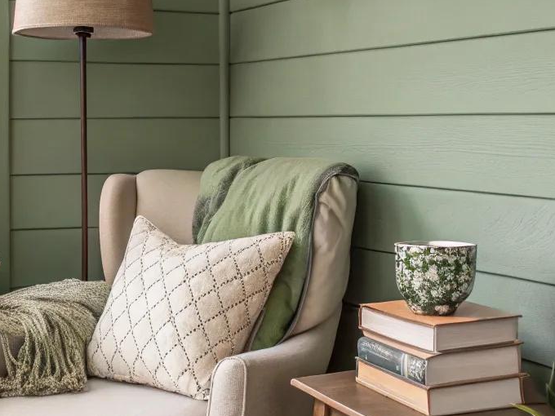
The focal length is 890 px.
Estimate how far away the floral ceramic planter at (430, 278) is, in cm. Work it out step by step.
Endpoints: (395, 277), (475, 277)
Real size ≈ 13.3 cm
Apparent size = 475 - 395 = 80 px
Distance from the camera = focal length · real size / apparent size = 890 · 13.3 / 80 = 148.0 cm
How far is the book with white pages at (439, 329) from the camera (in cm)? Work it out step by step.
Endpoints: (358, 325), (518, 330)
Real size ≈ 26.2 cm
Apparent size = √((518 - 358)² + (330 - 325)²) = 160 px
Distance from the camera = focal length · real size / apparent size = 890 · 26.2 / 160 = 145.7 cm
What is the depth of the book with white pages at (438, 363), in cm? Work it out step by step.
Endpoints: (357, 358), (521, 367)
Real size ≈ 26.7 cm
Apparent size = √((521 - 357)² + (367 - 358)²) = 164 px
Distance from the camera = focal length · real size / apparent size = 890 · 26.7 / 164 = 144.9 cm
